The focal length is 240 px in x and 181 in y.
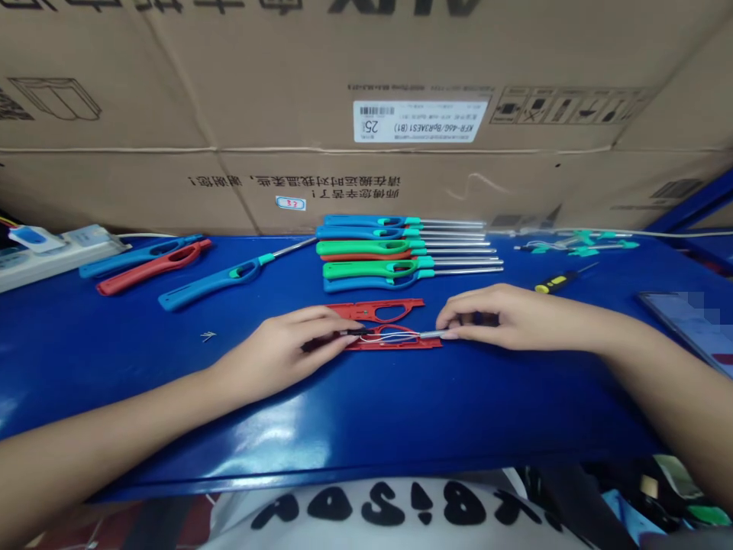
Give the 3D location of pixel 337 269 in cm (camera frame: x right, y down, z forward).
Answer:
(-3.8, -1.0, 32.3)

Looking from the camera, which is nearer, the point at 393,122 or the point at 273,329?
the point at 273,329

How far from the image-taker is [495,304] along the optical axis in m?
0.215

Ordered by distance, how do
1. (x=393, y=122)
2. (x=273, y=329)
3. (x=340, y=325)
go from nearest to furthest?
(x=273, y=329) → (x=340, y=325) → (x=393, y=122)

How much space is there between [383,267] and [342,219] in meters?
0.131

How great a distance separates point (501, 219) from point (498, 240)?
5.0cm

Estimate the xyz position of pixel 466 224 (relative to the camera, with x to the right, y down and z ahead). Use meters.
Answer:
(0.177, -0.118, 0.431)

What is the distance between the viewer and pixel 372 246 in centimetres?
33.1

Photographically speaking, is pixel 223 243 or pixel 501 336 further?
pixel 223 243

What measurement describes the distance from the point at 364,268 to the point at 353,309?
0.073 meters

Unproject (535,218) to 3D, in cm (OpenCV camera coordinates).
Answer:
(30.3, -13.5, 43.9)

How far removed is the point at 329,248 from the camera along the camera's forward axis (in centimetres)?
32.0

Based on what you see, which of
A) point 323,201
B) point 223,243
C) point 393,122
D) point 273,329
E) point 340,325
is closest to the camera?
point 273,329

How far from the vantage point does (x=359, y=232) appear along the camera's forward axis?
36.5 centimetres

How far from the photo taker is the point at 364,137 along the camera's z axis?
28.7 centimetres

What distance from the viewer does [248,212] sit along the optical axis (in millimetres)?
387

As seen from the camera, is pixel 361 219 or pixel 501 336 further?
pixel 361 219

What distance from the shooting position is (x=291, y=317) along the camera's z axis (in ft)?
0.738

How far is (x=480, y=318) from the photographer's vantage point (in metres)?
0.279

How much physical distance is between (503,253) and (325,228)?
0.961 feet

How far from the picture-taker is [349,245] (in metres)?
0.326

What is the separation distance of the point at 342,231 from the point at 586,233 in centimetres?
43.6

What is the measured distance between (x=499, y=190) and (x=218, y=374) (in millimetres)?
458
